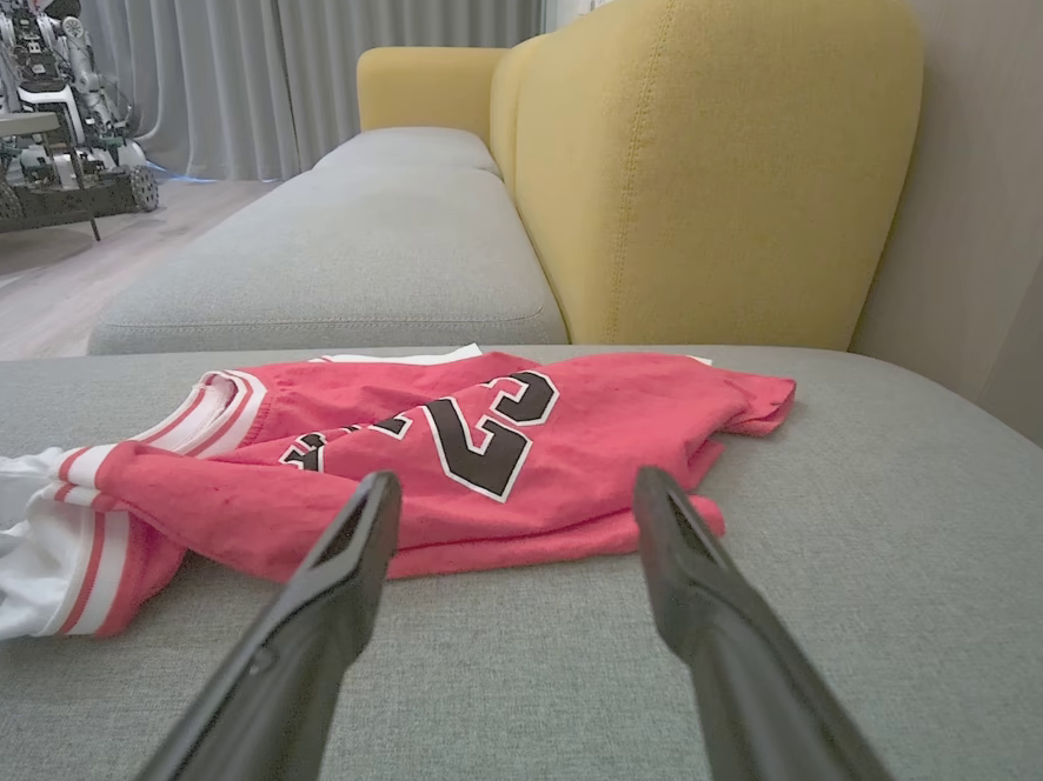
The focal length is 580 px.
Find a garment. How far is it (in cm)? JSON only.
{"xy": [513, 440], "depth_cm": 28.7}
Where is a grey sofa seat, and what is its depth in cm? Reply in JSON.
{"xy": [1027, 632], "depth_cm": 24.5}
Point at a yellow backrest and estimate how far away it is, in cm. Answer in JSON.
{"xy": [712, 102], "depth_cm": 51.7}
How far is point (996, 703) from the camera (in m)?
0.22
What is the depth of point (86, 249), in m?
2.17
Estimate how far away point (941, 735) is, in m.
0.21
